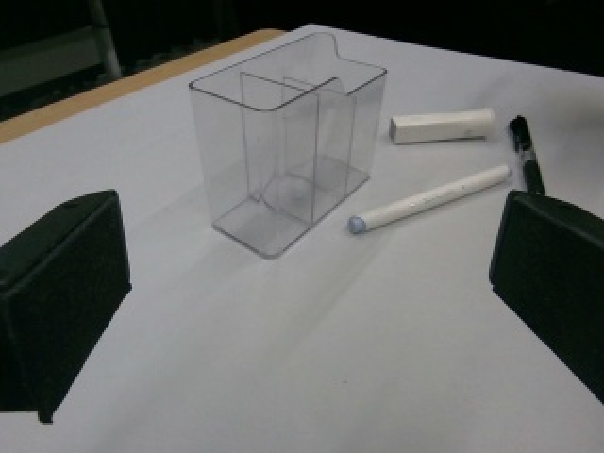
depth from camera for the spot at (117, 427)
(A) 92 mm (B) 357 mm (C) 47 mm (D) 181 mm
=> (D)
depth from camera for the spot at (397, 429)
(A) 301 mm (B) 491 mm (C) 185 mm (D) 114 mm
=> (C)
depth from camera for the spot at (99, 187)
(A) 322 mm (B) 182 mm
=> (A)
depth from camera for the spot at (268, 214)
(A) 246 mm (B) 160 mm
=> (A)
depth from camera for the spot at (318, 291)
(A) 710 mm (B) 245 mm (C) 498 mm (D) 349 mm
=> (B)
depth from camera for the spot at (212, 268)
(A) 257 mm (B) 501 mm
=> (A)
